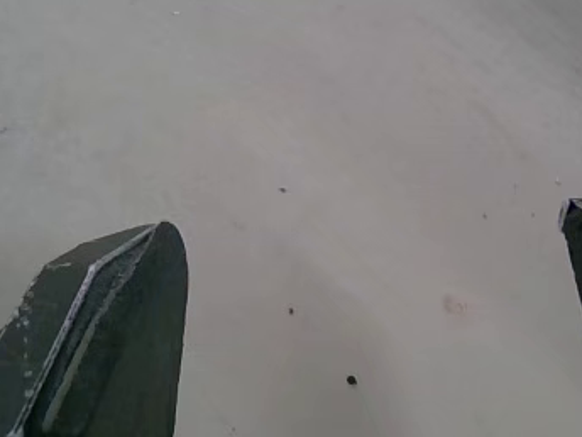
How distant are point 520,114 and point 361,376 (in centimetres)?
14.2

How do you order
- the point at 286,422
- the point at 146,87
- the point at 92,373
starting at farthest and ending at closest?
the point at 146,87 > the point at 286,422 > the point at 92,373

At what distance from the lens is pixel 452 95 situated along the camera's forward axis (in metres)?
0.24

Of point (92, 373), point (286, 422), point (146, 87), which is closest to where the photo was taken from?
point (92, 373)

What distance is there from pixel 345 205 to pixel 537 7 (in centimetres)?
18.7

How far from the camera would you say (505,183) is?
0.22 metres

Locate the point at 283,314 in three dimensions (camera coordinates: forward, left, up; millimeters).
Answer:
(160, 2, -22)

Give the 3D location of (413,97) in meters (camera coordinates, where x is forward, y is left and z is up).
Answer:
(0.236, -0.044, 0.043)

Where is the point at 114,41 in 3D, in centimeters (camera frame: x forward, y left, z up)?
(20.5, 5.4, 5.5)

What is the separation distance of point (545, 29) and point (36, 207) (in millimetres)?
243

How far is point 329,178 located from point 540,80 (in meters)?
0.13

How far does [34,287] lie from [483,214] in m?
0.16

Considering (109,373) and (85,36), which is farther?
(85,36)

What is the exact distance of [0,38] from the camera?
191 mm

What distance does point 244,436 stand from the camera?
0.449 feet

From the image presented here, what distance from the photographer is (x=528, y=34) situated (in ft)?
0.96

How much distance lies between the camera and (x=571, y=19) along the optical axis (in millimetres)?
317

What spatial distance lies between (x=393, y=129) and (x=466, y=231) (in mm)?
44

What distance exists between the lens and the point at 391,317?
16.9 centimetres

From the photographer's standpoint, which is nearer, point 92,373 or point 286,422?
point 92,373

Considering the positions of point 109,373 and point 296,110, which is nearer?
point 109,373

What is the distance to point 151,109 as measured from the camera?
0.19m

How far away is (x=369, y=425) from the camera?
14.7cm
